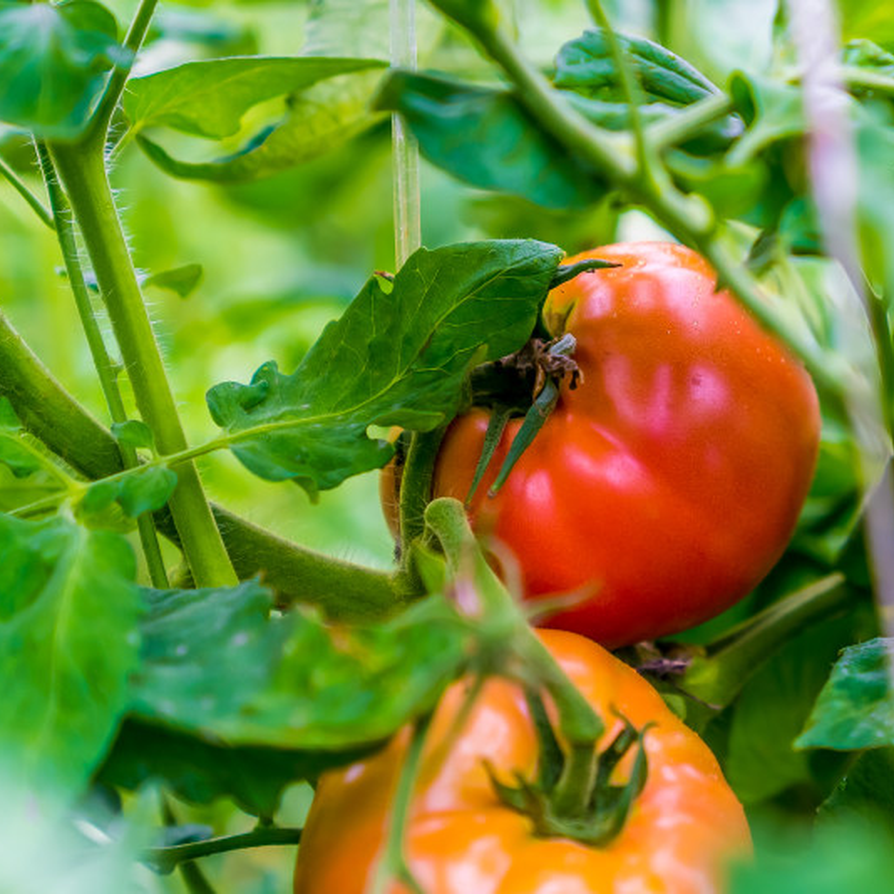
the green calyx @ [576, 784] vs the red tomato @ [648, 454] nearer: The green calyx.
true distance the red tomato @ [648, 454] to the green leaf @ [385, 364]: 2.2 inches.
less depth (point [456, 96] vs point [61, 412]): Point [456, 96].
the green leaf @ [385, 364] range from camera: 13.0 inches.
